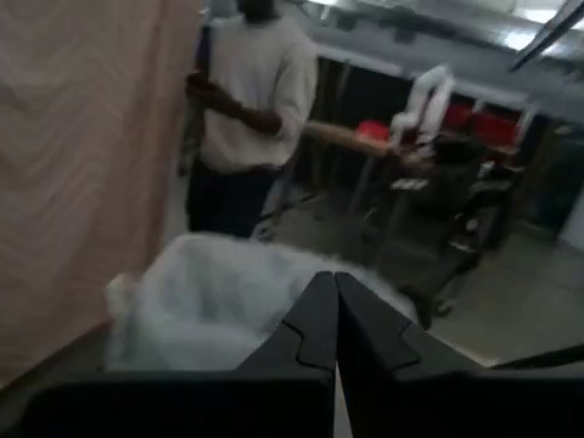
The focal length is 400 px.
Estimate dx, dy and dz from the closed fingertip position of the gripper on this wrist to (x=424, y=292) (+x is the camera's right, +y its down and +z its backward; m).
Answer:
(0.246, 0.125, -0.655)

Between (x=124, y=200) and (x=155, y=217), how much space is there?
0.645 ft

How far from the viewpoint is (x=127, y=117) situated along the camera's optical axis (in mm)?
1287

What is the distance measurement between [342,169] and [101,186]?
3.02 metres

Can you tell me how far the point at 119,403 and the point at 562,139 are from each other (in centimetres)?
580.9

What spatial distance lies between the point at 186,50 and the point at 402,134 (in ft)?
5.90

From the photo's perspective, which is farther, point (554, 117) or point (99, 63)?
point (554, 117)

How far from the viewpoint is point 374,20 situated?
5.00 metres

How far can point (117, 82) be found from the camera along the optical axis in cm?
121.1

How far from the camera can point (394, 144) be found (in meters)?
2.87

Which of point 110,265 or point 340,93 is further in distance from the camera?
point 340,93

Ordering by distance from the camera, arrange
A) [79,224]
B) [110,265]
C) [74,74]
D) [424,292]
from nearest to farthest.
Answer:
[424,292] < [74,74] < [79,224] < [110,265]

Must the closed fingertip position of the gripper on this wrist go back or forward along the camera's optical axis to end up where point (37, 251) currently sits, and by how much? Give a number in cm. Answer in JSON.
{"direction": "forward", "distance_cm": 102.3}

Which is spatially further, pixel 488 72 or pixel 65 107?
pixel 488 72

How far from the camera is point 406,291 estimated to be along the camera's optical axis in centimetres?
77.8

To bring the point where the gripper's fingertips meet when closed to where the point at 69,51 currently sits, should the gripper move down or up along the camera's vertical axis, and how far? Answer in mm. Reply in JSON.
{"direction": "up", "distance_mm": 459}

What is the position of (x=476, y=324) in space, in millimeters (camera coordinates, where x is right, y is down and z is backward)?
(1254, 716, -2624)

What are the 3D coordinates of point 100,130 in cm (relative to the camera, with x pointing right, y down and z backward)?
(-58.1, -26.7, -120.6)

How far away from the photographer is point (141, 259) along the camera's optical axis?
1.58 metres

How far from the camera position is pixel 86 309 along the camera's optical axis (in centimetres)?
139.9

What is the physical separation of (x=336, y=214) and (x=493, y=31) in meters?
2.96

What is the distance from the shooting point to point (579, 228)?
476.6 centimetres

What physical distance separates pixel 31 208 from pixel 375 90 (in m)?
4.26

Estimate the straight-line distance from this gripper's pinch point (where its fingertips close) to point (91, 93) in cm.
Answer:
124.8

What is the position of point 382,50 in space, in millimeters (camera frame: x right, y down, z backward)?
(1172, -2176, -5053)

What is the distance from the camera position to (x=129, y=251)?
1.50 meters

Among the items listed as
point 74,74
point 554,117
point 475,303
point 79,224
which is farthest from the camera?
point 554,117
